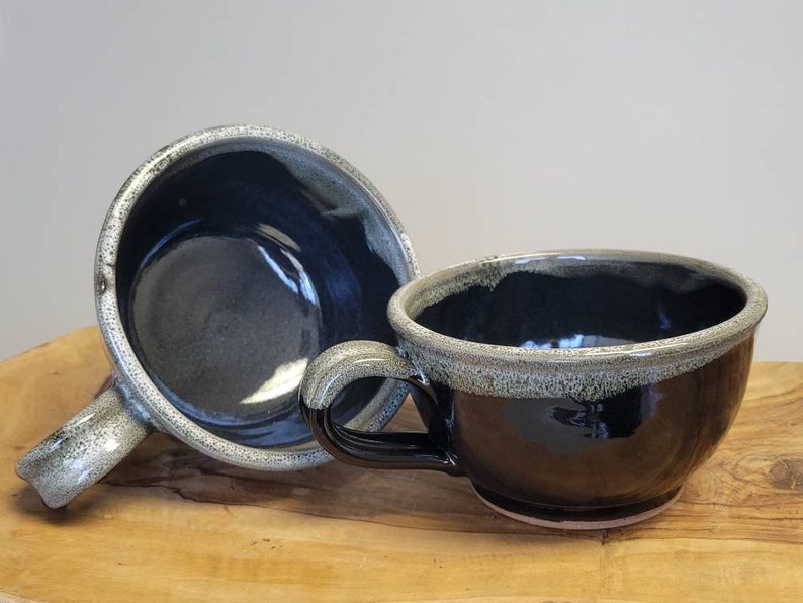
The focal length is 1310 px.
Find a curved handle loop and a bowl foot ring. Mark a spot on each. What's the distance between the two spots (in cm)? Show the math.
Curved handle loop: at (367, 442), depth ~ 47.6 cm
Bowl foot ring: at (574, 514), depth ~ 46.3 cm
Gap across the image ~ 7.7 cm
Depth gap = 47.6 - 46.3 = 1.3 cm
Straight-line distance = sqrt(gap across the image**2 + depth gap**2) = sqrt(7.7**2 + 1.3**2) = 7.8 cm
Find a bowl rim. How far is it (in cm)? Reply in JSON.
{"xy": [564, 355], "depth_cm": 42.1}
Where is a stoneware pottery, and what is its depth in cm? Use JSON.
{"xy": [556, 380], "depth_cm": 42.7}
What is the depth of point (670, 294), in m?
0.529
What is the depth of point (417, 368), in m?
0.461
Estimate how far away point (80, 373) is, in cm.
62.1
